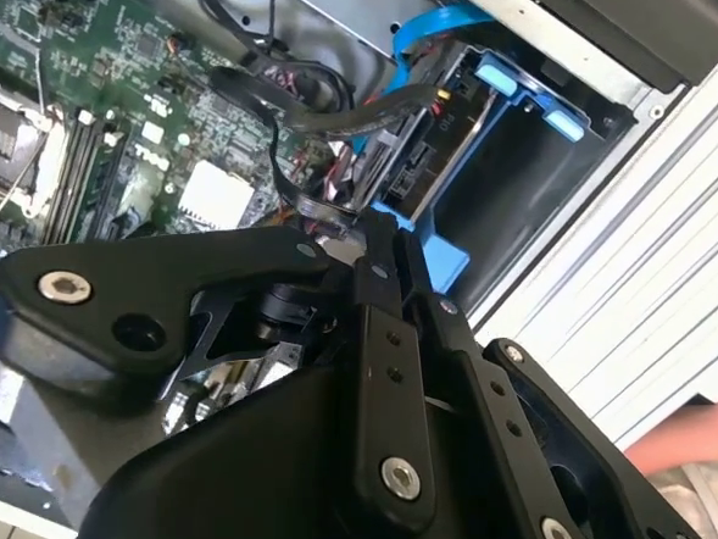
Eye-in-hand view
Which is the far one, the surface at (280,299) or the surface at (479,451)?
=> the surface at (280,299)
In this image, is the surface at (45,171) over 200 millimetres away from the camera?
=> yes
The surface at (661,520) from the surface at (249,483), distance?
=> 72 millimetres
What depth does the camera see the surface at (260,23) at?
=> 322 millimetres
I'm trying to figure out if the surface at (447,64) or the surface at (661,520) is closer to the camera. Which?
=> the surface at (661,520)
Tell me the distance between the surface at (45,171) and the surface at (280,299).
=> 356 millimetres
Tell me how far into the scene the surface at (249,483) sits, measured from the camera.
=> 66 millimetres
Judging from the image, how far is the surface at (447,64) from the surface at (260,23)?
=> 188 millimetres
